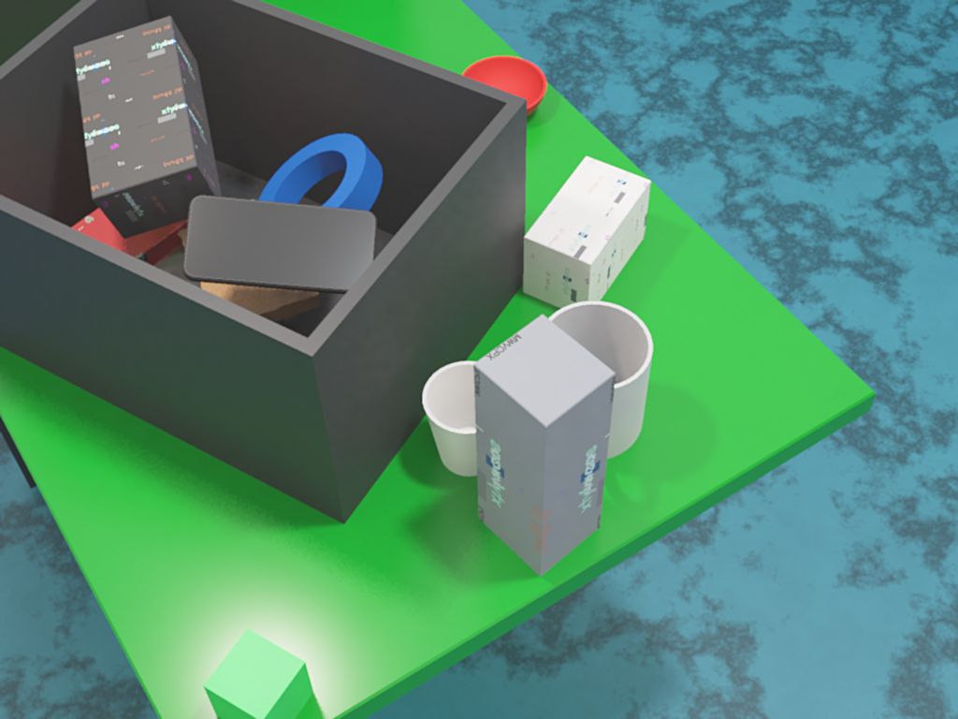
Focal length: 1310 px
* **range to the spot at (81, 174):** 120.8 cm.
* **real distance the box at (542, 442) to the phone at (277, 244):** 27.8 cm.
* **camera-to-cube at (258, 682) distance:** 92.2 cm.
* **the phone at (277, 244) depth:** 101.4 cm.
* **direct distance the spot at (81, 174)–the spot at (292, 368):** 41.7 cm.
